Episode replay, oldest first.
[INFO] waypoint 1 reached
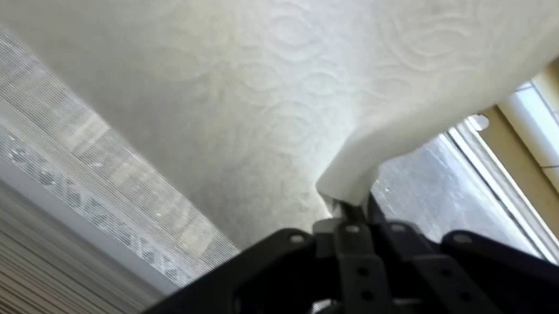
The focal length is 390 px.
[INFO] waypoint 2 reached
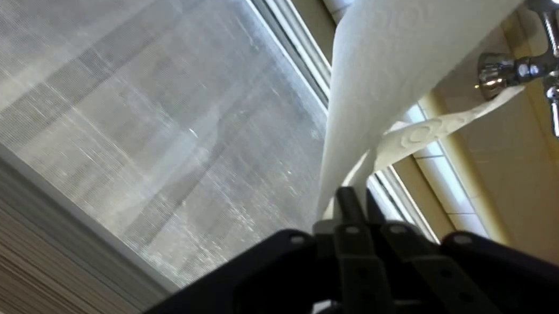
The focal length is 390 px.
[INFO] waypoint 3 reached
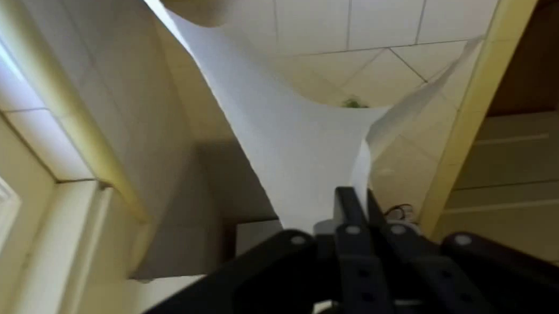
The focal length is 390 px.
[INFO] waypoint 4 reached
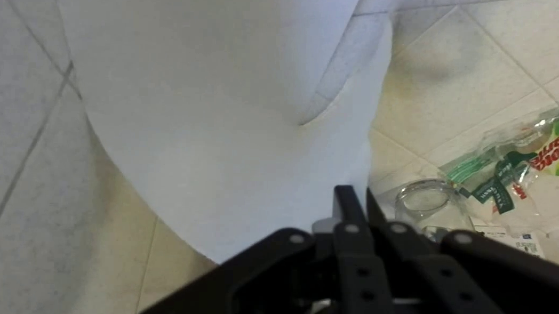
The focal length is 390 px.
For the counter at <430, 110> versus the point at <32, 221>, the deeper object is the counter at <430, 110>.
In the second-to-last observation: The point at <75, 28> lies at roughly 36.2 cm from the camera.
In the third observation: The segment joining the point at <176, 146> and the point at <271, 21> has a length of 25.1 cm.
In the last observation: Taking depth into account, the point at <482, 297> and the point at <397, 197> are 33.2 cm apart.
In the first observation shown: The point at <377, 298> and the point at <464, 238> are 4.7 cm apart.
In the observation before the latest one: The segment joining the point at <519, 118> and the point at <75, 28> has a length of 178.2 cm.
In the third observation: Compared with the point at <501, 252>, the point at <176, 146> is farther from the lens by 53.6 cm.
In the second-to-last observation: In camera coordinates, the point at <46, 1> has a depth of 32.0 cm.
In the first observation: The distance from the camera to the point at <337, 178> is 16.1 cm.
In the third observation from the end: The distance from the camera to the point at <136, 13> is 39.8 cm.
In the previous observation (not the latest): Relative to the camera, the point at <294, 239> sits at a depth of 11.8 cm.
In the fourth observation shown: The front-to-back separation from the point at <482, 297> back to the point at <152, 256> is 16.0 cm.
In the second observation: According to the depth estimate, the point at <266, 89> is 48.4 cm from the camera.
